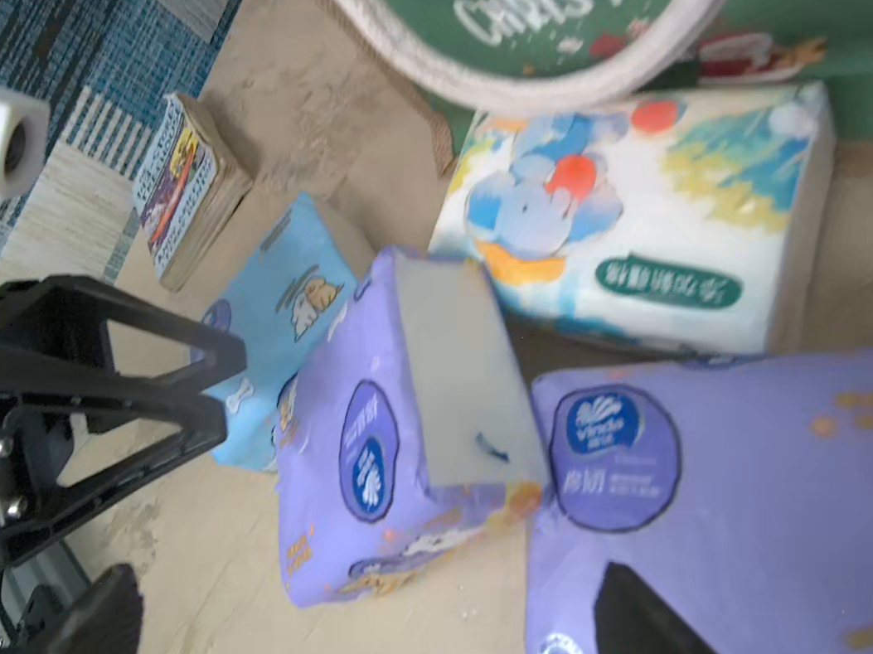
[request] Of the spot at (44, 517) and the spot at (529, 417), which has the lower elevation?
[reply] spot at (529, 417)
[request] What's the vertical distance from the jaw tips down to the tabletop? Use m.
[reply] 0.167
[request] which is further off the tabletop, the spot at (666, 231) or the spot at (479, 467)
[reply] spot at (479, 467)
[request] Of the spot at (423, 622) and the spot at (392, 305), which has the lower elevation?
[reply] spot at (423, 622)
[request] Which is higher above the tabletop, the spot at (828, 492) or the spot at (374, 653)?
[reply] spot at (828, 492)
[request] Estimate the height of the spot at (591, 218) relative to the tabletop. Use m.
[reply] 0.060
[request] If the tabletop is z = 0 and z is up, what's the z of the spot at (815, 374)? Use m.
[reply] 0.056
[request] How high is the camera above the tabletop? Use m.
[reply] 0.251
